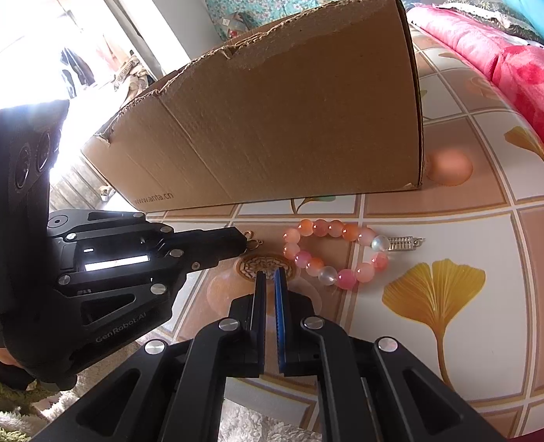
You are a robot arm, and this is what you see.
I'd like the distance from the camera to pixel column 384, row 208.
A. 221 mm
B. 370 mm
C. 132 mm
C. 132 mm

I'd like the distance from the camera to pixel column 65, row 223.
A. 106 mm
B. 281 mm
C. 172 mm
A. 106 mm

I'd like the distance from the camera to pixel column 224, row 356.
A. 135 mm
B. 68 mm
B. 68 mm

